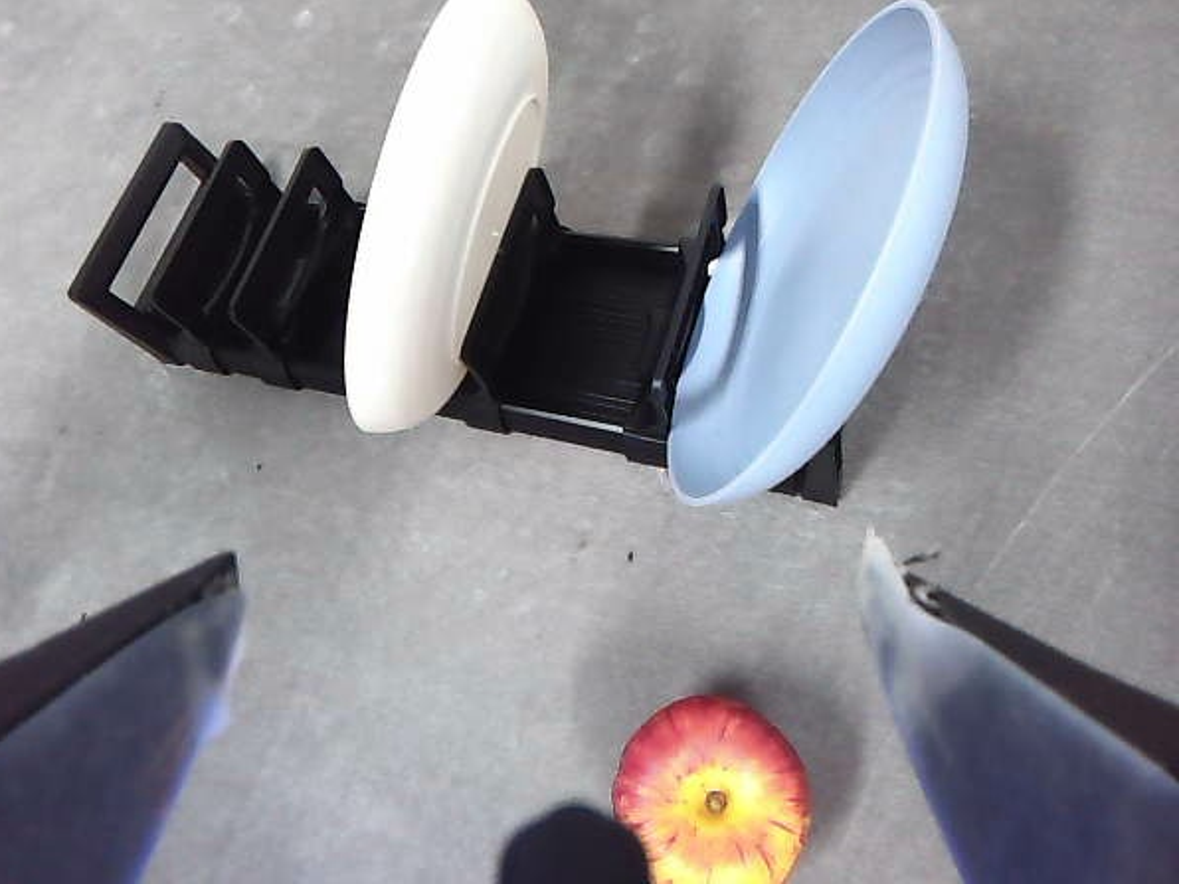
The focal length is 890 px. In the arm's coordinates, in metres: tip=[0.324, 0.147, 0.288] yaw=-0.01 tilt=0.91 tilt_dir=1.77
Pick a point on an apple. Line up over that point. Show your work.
Apple: pixel (711, 790)
Where the gripper would land: (707, 765)
Offset right in the picture: about 0.000 m
Offset up in the picture: about -0.007 m
Picture right, in the arm's axes = (cos(yaw), sin(yaw)) = (cos(-0.01), sin(-0.01)) = (1.000, -0.010)
Picture up, in the arm's axes = (-sin(yaw), cos(yaw)) = (0.010, 1.000)
Move = offset right * picture right + offset up * picture up = 0.000 * (1.000, -0.010) + (-0.007) * (0.010, 1.000) = (0.000, -0.007) m
Goal = tip + move = (0.324, 0.147) + (0.000, -0.007) = (0.324, 0.140) m
Length of the move = sqrt(0.000^2 + (-0.007)^2) = 0.007 m
Lined up before the move (within 0.02 m)? 0.007 < 0.02, so yes
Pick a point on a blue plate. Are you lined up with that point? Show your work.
Blue plate: pixel (825, 265)
Where the gripper would land: (707, 765)
Offset right in the picture: about 0.063 m
Offset up in the picture: about 0.181 m
Picture right, in the arm's axes = (cos(yaw), sin(yaw)) = (cos(-0.01), sin(-0.01)) = (1.000, -0.010)
Picture up, in the arm's axes = (-sin(yaw), cos(yaw)) = (0.010, 1.000)
Move = offset right * picture right + offset up * picture up = 0.063 * (1.000, -0.010) + 0.181 * (0.010, 1.000) = (0.065, 0.180) m
Goal = tip + move = (0.324, 0.147) + (0.065, 0.180) = (0.389, 0.327) m
Length of the move = sqrt(0.065^2 + 0.180^2) = 0.191 m
Lined up (within 0.02 m)? 0.191 >= 0.02, so no
